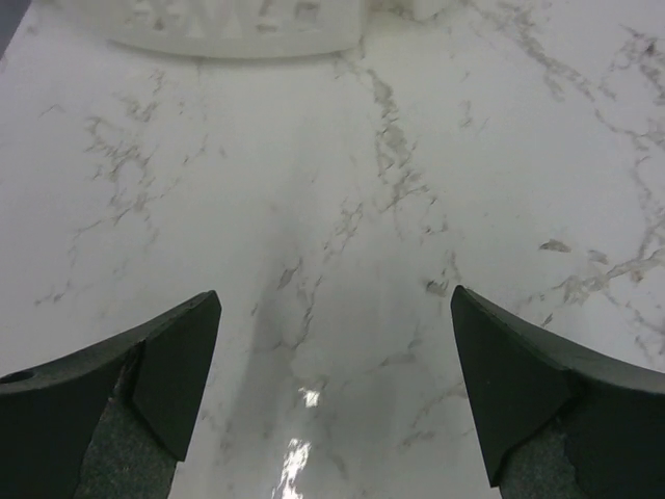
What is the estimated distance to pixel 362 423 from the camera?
17.6 centimetres

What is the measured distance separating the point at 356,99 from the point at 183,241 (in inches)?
4.93

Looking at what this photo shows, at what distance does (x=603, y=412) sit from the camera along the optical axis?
0.212ft

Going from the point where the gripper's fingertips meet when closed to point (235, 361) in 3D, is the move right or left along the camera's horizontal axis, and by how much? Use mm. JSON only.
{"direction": "left", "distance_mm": 46}

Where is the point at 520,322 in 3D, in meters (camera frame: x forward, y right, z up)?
(0.108, 0.049, -0.019)

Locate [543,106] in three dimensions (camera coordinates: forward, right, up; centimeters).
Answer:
(22.4, 11.4, 8.0)

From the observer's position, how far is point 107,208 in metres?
0.221

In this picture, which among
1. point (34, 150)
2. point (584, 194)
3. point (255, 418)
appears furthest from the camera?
point (34, 150)

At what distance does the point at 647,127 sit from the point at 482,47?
0.100 m

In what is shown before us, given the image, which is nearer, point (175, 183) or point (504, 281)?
point (504, 281)

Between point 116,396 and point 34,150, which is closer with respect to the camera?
point 116,396

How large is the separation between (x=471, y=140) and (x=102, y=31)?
234mm

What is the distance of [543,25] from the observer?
0.798 feet

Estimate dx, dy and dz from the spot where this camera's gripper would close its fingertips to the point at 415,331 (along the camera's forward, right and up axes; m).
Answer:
(0.038, 0.037, -0.018)

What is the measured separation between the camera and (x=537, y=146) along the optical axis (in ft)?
0.708

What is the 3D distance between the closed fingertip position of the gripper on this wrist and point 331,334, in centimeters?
4.5

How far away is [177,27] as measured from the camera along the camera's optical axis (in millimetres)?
234

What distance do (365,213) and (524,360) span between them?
129 mm

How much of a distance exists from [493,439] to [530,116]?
0.587 feet

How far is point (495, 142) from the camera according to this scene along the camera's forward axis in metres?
0.218

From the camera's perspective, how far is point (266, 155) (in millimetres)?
226

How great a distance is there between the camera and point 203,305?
5.12 inches

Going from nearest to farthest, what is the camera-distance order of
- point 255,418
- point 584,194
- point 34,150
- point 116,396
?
point 116,396 < point 255,418 < point 584,194 < point 34,150

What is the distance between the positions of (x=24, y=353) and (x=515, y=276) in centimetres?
24.1

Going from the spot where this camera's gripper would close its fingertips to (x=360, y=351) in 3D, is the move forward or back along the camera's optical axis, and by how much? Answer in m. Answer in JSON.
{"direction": "forward", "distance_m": 0.037}

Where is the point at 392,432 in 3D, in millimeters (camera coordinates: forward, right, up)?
(174, 23, -78)

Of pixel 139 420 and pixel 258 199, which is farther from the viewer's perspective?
pixel 258 199
